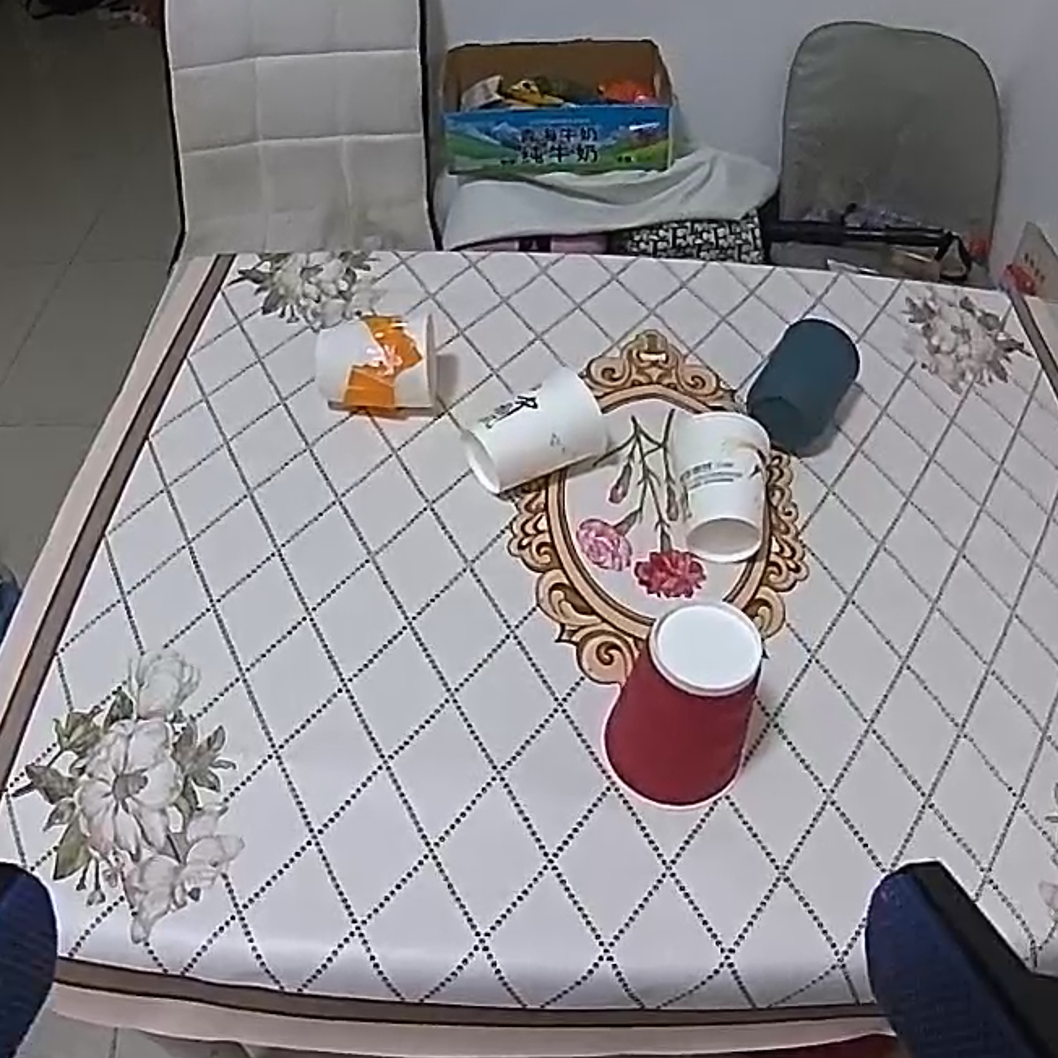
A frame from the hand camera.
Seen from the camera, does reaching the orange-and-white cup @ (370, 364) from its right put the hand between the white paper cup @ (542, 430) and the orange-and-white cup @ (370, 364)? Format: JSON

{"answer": "yes"}

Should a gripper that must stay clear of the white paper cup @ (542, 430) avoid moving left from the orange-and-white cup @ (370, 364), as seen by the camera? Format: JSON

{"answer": "no"}

